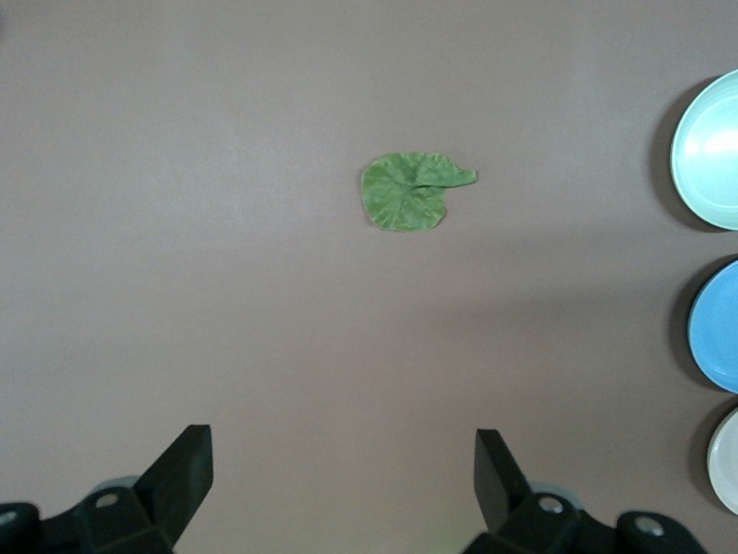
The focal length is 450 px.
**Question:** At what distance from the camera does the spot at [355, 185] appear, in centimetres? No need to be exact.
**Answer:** 60

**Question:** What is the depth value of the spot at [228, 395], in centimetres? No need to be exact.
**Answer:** 65

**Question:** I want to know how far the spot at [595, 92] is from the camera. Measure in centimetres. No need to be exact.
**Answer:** 57

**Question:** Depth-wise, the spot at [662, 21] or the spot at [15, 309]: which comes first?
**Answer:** spot at [662, 21]

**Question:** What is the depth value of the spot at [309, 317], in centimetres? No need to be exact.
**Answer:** 63

